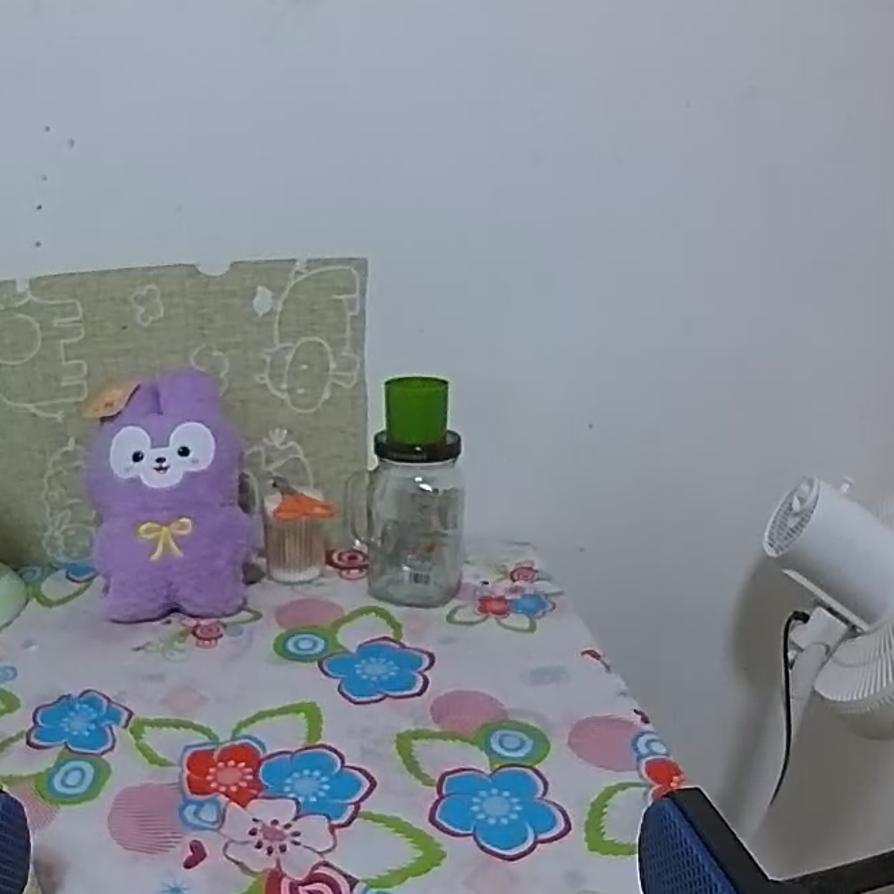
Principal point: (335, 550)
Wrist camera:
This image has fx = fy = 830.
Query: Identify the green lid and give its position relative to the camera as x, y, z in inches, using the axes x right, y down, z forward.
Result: (2.7, -5.2, 25.6)
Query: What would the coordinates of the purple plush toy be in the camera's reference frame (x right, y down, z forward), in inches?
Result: (-5.0, -1.0, 26.7)
